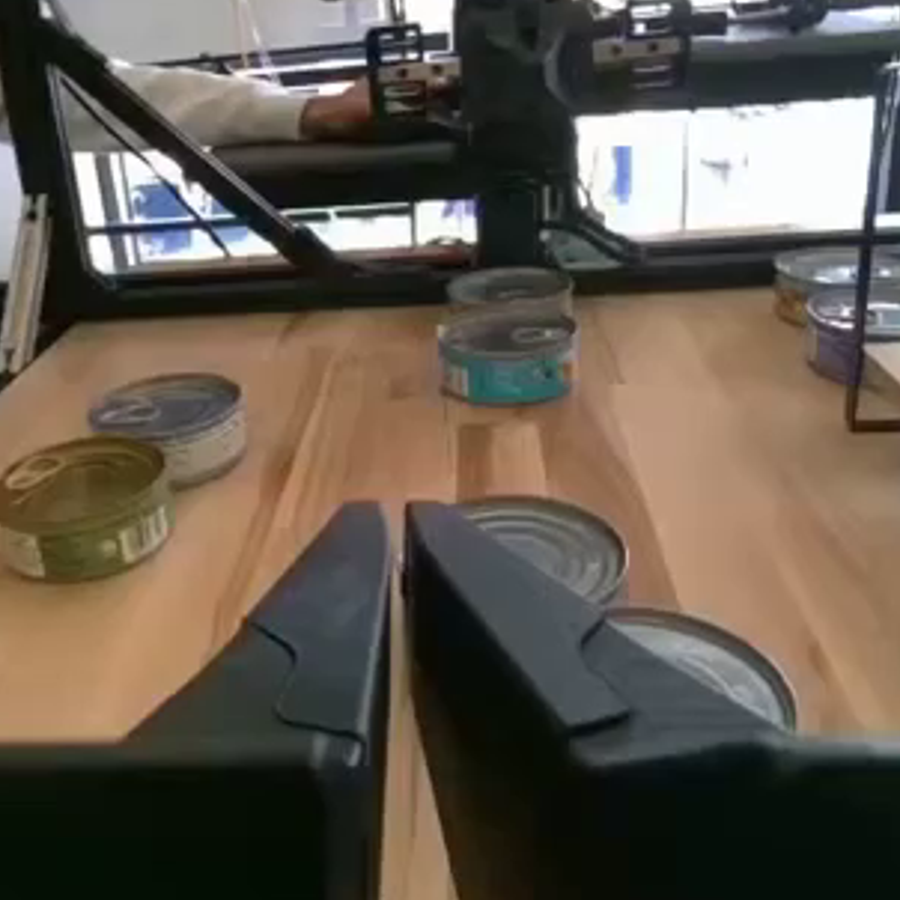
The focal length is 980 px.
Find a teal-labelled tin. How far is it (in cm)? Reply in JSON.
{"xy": [511, 353], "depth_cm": 56.0}
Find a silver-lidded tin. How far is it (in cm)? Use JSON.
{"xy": [543, 531], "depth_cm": 43.3}
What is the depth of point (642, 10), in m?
0.550
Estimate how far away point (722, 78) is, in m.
0.971
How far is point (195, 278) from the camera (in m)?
0.831
